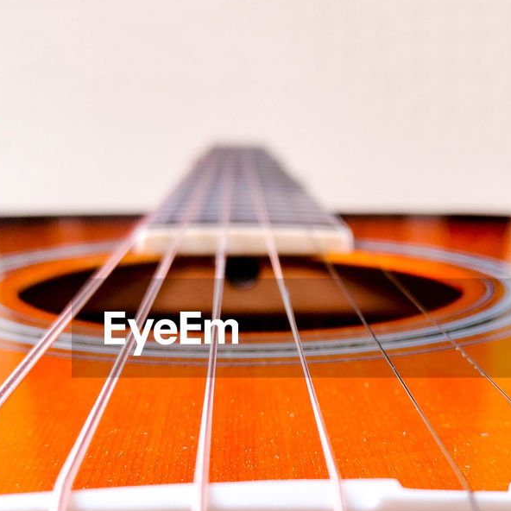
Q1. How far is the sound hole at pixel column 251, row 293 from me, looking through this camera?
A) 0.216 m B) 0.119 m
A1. A) 0.216 m

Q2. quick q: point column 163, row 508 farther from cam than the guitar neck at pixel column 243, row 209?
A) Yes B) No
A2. B) No

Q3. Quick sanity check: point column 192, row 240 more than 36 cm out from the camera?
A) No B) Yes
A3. A) No

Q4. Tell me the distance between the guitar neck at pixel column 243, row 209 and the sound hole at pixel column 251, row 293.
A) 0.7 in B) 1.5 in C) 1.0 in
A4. B) 1.5 in

